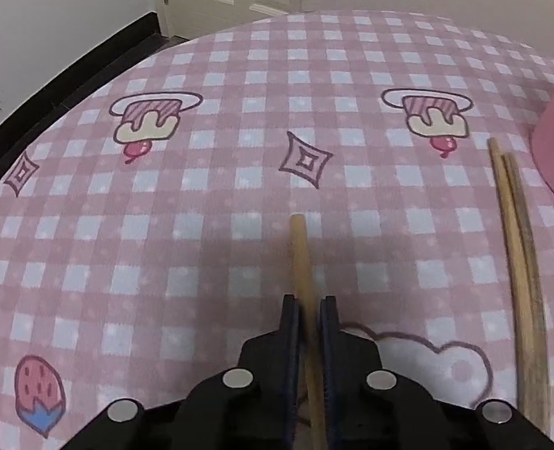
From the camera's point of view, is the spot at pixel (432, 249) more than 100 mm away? yes
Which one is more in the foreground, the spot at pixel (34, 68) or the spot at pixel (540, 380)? the spot at pixel (540, 380)
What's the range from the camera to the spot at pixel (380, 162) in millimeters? 166 mm
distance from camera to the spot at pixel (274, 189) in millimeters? 159 mm
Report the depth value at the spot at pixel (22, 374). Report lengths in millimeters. 117 mm
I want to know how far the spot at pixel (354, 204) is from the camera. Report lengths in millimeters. 154 mm
